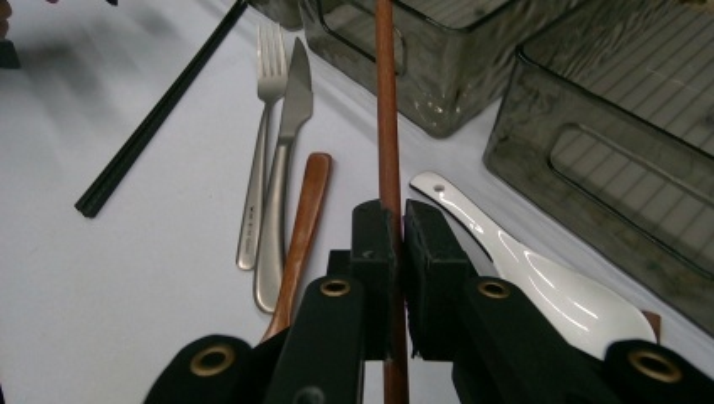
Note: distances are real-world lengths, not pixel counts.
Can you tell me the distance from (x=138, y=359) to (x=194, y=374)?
0.159 m

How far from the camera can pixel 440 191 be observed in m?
0.205

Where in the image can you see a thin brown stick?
[386,127]

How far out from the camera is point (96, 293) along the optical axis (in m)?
0.199

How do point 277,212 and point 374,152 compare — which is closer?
point 277,212

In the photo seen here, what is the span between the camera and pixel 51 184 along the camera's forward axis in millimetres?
246

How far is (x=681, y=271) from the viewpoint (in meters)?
0.153

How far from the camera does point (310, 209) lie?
20.8 centimetres

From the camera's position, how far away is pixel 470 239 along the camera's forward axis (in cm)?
19.4

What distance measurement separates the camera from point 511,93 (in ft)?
0.556

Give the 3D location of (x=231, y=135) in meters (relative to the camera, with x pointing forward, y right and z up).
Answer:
(0.253, -0.087, 0.046)

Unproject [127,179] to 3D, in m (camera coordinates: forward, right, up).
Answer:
(0.241, -0.152, 0.015)

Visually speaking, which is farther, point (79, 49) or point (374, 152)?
point (79, 49)

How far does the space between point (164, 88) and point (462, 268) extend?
0.298 metres

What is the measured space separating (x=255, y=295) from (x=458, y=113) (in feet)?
0.513

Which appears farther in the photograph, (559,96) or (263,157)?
(263,157)

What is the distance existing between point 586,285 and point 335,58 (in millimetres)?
217

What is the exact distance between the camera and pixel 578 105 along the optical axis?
0.478 ft
